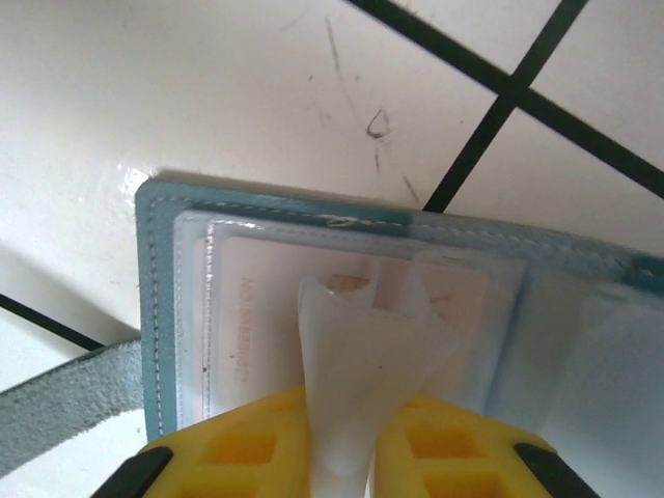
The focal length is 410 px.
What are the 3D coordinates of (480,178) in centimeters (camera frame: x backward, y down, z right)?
(-8.1, -1.5, 3.0)

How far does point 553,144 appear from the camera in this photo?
7.7cm

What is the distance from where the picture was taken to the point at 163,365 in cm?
10.0

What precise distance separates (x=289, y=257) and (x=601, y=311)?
0.216 feet

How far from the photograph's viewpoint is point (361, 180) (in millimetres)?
83

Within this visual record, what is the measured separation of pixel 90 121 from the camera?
0.084m

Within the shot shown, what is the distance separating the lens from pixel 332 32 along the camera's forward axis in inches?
2.92

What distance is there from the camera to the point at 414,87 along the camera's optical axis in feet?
0.250

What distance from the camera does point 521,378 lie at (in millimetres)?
91

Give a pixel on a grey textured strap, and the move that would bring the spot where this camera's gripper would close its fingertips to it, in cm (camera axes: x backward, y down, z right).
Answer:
(62, 399), offset (-1.0, 0.3, -7.1)

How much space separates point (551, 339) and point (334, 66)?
0.072 metres

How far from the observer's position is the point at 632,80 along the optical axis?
7.2cm

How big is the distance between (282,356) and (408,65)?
6.6cm

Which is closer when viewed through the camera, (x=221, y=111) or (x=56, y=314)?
(x=221, y=111)

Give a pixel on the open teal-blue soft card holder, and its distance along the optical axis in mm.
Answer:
(156, 311), 95 mm

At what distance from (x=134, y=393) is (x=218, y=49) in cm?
8.7

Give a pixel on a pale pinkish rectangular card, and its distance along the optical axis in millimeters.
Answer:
[254,311], 91 millimeters

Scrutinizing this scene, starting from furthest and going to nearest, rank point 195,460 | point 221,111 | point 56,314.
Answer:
point 56,314
point 221,111
point 195,460

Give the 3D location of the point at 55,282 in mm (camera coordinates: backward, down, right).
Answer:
(-99, 7, -68)
